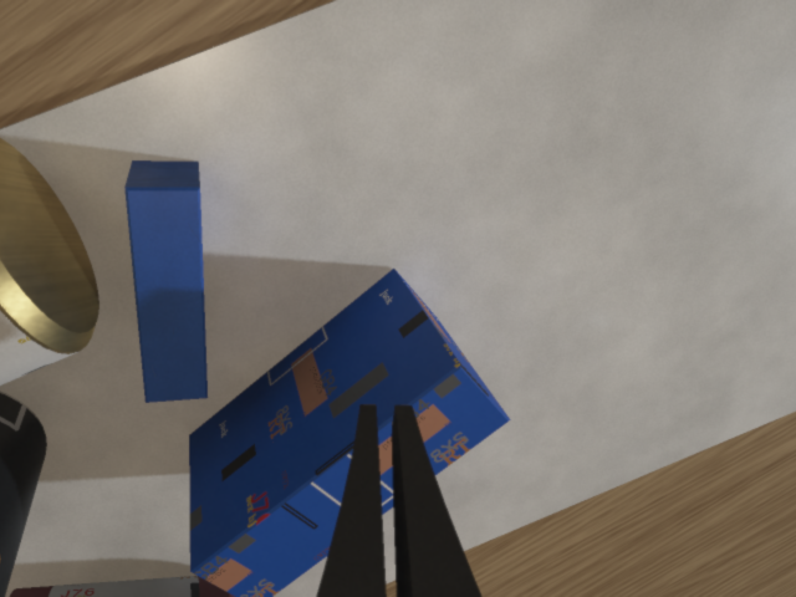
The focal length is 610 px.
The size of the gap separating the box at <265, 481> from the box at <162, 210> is 0.9 inches.
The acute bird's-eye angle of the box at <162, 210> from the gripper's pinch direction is 87°.
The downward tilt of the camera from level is 56°.
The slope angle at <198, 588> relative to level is 71°.
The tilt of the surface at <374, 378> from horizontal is 90°.
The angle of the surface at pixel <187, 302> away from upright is 90°.
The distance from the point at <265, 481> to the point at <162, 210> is 3.6 inches.
